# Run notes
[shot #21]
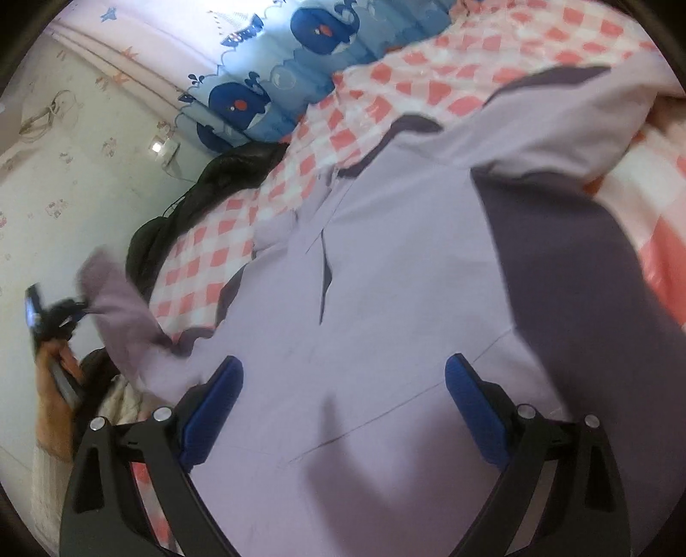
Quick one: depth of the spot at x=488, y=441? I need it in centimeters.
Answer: About 6.6cm
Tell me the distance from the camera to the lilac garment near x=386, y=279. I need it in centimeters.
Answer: About 19.5cm
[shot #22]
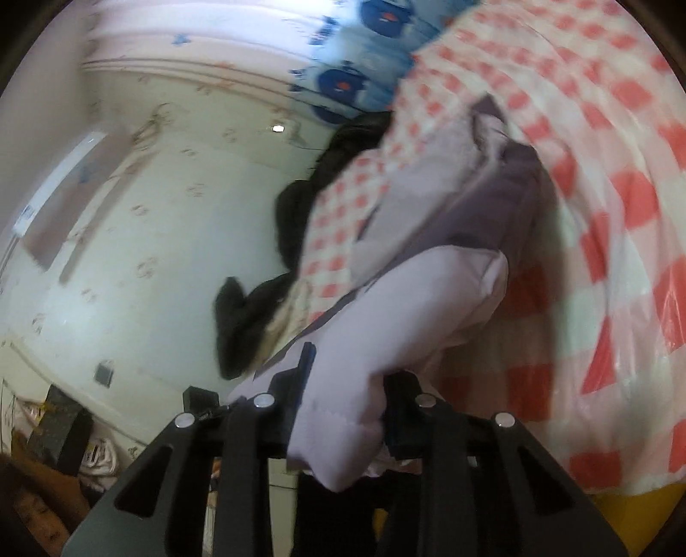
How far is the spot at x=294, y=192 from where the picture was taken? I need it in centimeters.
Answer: About 119.6cm
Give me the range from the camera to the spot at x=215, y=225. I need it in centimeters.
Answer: About 120.3cm
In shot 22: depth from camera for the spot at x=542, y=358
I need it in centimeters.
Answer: About 18.5cm
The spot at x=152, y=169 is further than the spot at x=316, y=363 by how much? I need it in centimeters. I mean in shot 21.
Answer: About 71.0cm
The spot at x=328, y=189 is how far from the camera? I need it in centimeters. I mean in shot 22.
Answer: About 108.5cm
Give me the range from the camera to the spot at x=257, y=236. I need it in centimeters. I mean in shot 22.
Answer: About 127.6cm
